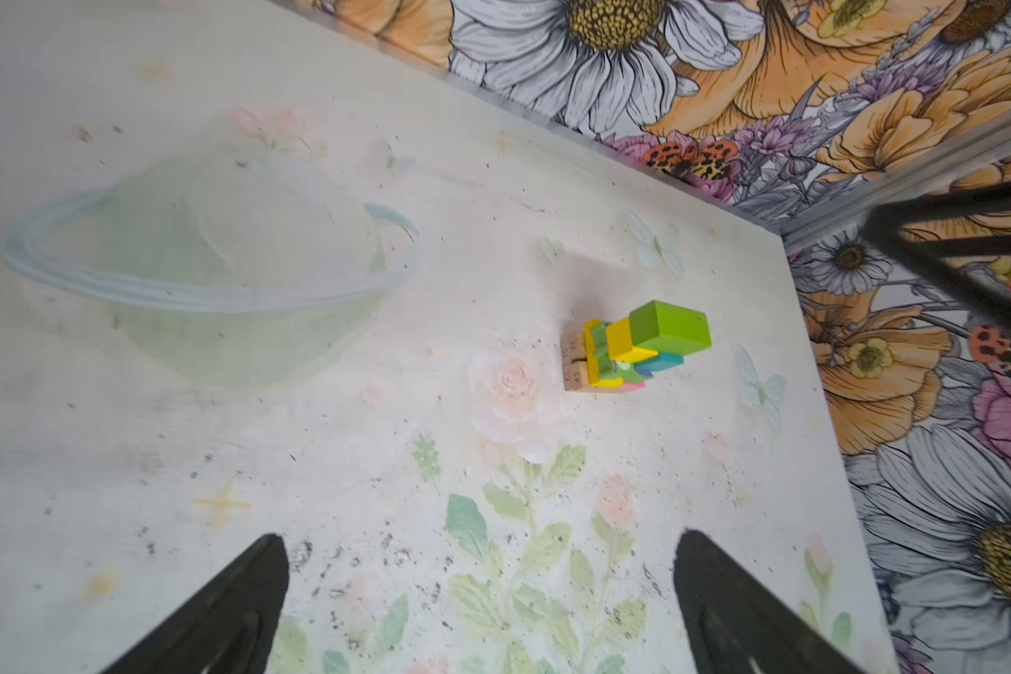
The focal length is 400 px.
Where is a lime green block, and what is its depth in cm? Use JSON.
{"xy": [670, 330], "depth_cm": 32.2}
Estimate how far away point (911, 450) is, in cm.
59.1
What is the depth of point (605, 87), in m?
0.517
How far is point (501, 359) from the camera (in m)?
0.387
